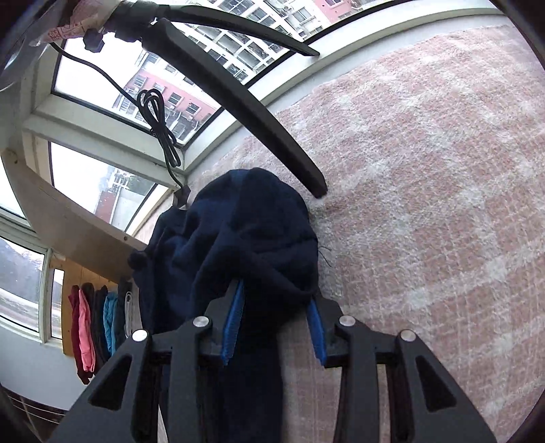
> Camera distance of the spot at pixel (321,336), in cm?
7.4 centimeters
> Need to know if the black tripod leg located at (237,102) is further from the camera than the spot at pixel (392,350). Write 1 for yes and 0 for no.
1
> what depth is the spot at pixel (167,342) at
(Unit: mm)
67 millimeters
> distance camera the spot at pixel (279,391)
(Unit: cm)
12.8 centimeters
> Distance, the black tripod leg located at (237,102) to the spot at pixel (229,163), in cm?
16.2 centimeters
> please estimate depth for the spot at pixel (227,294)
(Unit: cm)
10.1 centimeters
